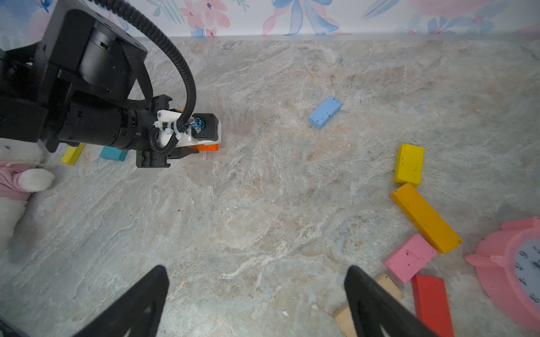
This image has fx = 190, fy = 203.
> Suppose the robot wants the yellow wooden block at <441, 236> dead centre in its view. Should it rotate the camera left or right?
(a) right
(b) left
a
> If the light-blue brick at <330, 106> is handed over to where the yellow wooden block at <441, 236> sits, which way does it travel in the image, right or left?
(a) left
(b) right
b
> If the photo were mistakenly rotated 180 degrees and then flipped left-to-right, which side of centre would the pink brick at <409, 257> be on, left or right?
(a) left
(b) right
b
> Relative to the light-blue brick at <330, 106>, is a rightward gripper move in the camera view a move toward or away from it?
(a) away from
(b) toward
b
